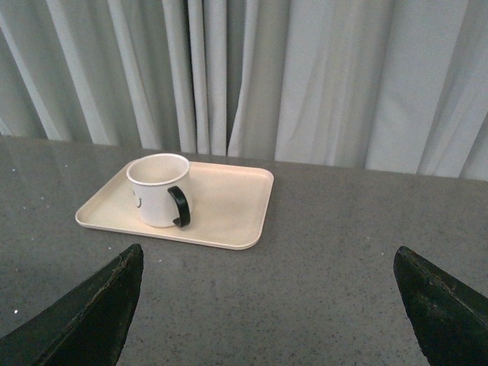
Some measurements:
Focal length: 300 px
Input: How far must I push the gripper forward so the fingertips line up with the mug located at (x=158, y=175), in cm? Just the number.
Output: 37
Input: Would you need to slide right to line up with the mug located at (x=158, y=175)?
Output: No
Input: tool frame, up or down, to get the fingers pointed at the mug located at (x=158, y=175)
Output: down
